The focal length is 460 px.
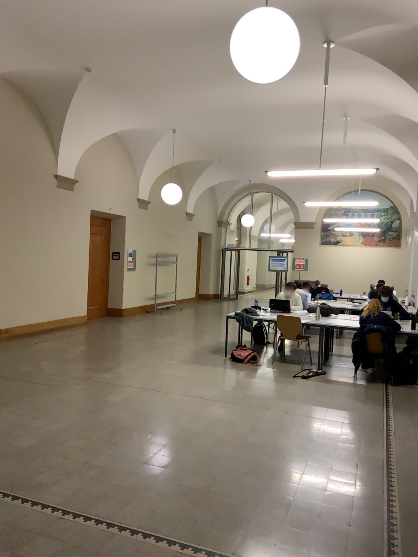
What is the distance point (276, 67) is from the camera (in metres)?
3.22

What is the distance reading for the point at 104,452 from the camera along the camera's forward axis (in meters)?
3.81

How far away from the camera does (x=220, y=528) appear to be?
9.27ft

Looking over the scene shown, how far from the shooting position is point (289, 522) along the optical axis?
2941mm

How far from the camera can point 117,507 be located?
3006 mm

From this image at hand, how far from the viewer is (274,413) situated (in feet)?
16.2

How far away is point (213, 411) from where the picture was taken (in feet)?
16.2

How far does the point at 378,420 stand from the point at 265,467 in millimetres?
1775

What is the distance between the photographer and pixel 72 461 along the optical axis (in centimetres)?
362

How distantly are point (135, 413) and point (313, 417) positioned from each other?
1856 millimetres

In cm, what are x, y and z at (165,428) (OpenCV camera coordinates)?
(-41, 148, 439)

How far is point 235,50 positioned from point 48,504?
10.7 feet

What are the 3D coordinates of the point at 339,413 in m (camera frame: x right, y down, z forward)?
(1.41, 1.52, 4.98)

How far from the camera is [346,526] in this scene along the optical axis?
9.60 feet

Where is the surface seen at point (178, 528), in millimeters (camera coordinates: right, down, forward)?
(-179, 1553, 2803)
